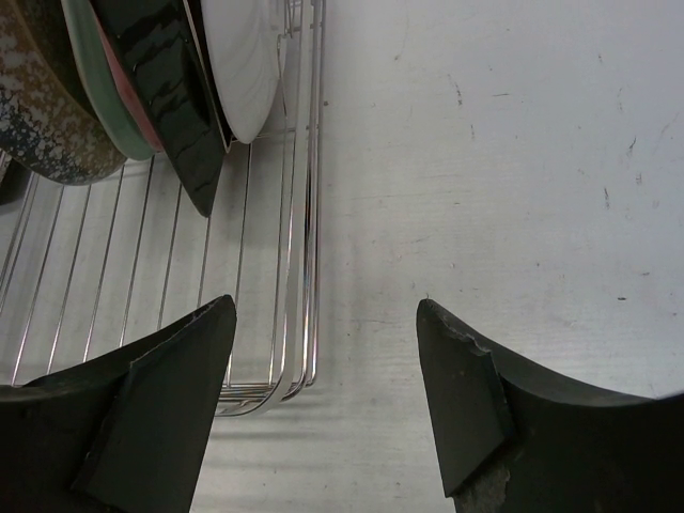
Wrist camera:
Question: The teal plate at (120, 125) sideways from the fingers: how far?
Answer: 13.3 cm left.

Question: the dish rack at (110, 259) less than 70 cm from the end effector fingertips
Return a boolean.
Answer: True

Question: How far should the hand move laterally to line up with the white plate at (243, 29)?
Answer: 4.9 cm left.

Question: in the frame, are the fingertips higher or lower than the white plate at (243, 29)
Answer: Lower.

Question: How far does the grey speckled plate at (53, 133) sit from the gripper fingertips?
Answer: Around 19.7 cm.

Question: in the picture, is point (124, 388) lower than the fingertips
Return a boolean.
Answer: True.

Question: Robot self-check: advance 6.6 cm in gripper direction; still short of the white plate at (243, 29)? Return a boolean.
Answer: True

